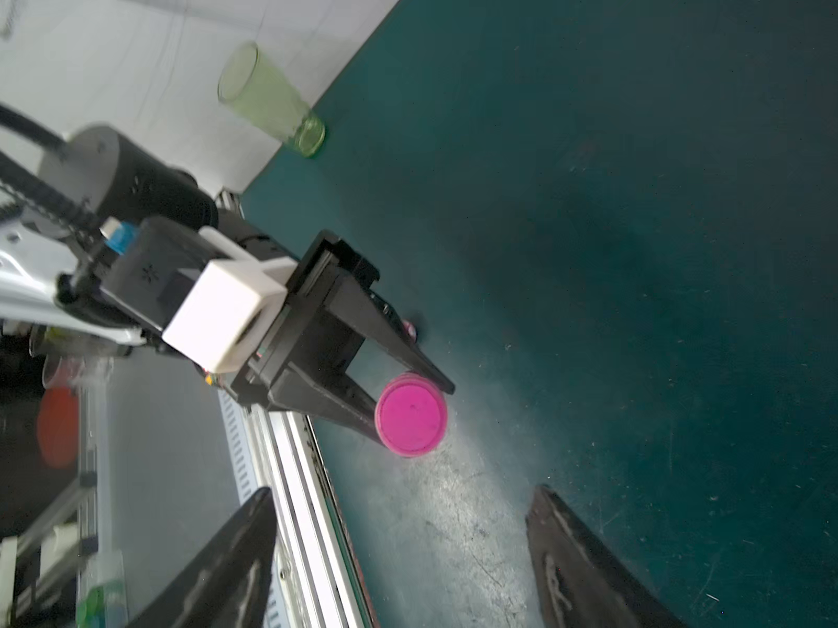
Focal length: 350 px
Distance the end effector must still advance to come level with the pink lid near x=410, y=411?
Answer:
2.3 inches
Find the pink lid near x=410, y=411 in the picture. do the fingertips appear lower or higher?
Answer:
Lower
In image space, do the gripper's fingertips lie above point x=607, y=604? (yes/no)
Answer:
Yes
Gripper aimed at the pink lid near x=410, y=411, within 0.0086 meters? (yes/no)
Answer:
No
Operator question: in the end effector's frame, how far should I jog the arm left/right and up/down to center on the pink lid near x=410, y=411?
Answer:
Right 0.2 inches / down 0.8 inches
